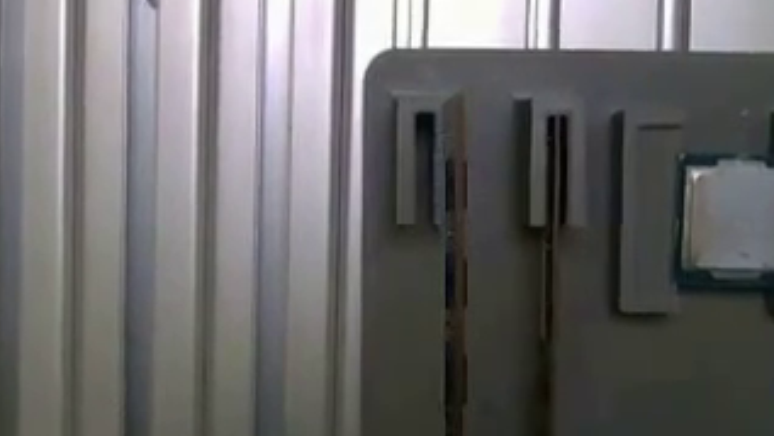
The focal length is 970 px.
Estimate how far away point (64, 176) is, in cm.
28.5
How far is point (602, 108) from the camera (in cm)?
27.4
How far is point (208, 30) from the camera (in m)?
0.283
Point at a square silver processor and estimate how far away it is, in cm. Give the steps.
Position in the image: (738, 203)
Endpoints: (737, 279), (741, 160)
Size in the image = √((741 - 737)² + (279 - 160)²) = 119 px
Actual size ≈ 3.3 cm
Depth = focal length × actual size / size in the image = 970 × 3.3 / 119 = 26.9 cm
